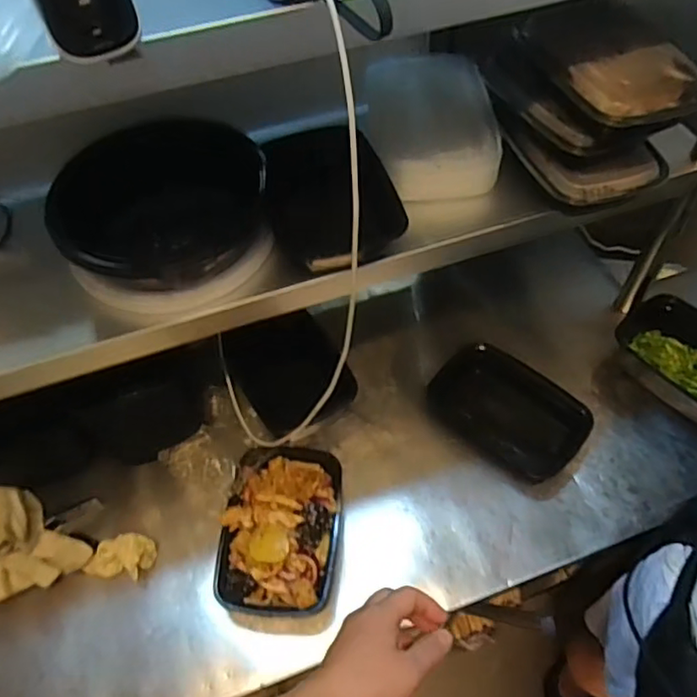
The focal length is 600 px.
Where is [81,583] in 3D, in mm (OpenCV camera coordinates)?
(-339, 299, 767)

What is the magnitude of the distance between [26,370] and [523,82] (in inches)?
24.32

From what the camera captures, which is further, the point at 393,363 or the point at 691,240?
the point at 691,240

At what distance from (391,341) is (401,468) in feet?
0.696

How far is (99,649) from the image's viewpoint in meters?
0.729

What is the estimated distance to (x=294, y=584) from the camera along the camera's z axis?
2.377 feet

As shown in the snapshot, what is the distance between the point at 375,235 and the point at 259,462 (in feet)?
1.088

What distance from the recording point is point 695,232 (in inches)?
57.16

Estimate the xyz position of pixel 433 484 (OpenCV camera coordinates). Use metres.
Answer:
(0.115, 0.184, 0.817)

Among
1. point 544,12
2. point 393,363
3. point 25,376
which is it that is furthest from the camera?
point 393,363

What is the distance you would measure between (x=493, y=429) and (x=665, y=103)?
46.3cm

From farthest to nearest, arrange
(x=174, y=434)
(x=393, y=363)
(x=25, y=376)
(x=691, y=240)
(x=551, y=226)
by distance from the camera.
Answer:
(x=691, y=240) > (x=393, y=363) > (x=174, y=434) > (x=551, y=226) > (x=25, y=376)

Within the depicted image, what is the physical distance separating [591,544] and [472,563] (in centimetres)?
16.3

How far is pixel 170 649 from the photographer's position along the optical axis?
0.727m

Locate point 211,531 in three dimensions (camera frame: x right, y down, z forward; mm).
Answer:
(-179, 239, 790)

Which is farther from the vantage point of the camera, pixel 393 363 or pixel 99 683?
pixel 393 363

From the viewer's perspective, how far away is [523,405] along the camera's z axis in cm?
87.9

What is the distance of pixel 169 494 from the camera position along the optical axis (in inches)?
32.32

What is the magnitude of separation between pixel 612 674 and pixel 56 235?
2.949 ft

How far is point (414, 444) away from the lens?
34.01 inches

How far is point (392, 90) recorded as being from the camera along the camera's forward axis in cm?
79.9

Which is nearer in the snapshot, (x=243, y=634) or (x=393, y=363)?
(x=243, y=634)

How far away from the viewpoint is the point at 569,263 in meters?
1.110
